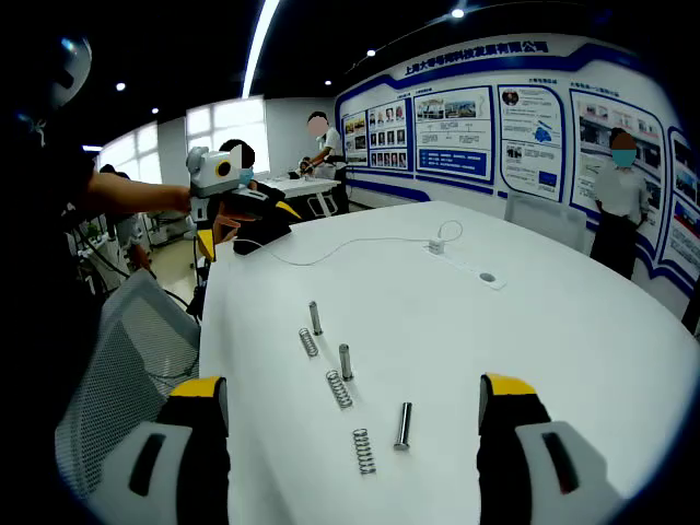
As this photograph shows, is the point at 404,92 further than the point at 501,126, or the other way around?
the point at 404,92

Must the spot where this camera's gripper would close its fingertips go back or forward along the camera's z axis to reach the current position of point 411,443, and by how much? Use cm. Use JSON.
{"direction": "forward", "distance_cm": 6.1}

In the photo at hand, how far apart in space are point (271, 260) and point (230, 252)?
214 mm

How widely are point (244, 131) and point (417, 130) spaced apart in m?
3.277

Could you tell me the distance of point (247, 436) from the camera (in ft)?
0.627

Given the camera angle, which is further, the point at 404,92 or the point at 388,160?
the point at 388,160

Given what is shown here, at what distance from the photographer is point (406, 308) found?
396 millimetres

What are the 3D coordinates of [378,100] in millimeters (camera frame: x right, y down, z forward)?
(390, -2662, 2875)

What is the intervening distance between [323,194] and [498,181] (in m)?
1.873

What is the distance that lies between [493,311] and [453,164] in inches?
95.11

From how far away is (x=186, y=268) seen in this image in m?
2.524

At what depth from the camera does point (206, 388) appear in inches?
3.12

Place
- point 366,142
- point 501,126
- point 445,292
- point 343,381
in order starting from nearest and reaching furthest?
1. point 343,381
2. point 445,292
3. point 501,126
4. point 366,142

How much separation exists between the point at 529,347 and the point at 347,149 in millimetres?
4712

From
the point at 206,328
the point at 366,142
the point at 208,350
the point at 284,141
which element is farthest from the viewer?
the point at 284,141

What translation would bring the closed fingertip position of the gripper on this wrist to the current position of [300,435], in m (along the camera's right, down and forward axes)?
(-0.063, 0.118, 0.075)

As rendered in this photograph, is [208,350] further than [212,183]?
Yes

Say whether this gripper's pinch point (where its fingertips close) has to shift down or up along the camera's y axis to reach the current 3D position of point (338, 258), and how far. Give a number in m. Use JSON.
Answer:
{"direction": "up", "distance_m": 0.093}

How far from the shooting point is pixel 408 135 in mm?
2667

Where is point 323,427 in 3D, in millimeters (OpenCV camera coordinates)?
(-34, 173, 212)

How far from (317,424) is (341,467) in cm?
6.0

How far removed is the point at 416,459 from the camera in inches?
6.61

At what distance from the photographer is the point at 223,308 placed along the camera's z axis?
1.367 ft

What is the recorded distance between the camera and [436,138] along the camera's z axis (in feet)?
7.496

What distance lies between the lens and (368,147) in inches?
141.30

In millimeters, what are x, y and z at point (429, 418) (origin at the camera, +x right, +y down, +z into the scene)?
(85, 166, 212)

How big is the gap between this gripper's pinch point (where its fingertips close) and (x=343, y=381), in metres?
0.166
